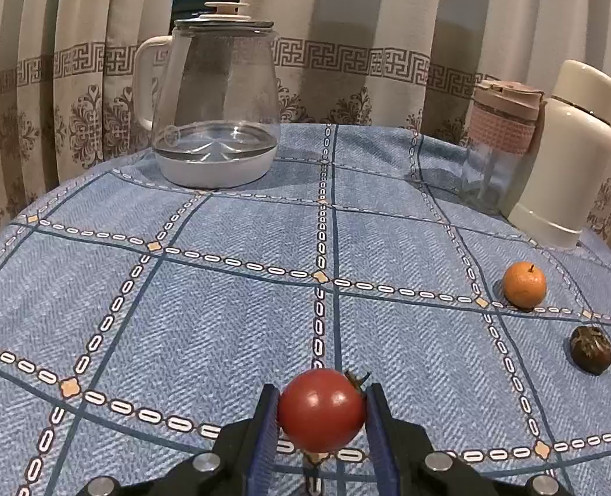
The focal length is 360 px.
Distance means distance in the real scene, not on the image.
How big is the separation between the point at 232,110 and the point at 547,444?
435 millimetres

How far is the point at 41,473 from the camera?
4.02 inches

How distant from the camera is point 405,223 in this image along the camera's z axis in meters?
0.340

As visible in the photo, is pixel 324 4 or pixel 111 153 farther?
pixel 111 153

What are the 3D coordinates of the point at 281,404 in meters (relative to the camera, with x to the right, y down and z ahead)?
(-0.008, 0.052, 0.112)

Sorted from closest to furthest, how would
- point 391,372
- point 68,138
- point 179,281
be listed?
point 391,372 → point 179,281 → point 68,138

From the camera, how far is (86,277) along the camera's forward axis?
0.697 ft

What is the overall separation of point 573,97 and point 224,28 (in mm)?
404

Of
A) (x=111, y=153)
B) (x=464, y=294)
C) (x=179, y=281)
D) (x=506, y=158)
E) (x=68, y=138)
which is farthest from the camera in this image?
(x=111, y=153)

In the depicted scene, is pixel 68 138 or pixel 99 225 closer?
pixel 99 225

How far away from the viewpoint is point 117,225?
0.882ft

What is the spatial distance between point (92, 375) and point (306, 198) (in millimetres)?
273

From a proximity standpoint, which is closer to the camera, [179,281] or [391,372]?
[391,372]

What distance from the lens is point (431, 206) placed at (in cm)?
40.5

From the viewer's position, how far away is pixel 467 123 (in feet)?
1.813

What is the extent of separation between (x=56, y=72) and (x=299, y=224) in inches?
20.71

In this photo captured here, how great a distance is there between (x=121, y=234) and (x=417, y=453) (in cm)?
26.1

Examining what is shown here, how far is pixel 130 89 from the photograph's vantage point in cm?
49.9

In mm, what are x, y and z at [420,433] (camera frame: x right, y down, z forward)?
(32, 50, 85)

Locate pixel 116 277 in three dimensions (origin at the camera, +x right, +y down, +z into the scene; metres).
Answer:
(-0.129, 0.016, 0.220)

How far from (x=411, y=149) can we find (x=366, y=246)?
28.0 cm

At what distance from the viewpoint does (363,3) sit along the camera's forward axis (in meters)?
0.480

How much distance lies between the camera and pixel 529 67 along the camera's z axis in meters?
0.462
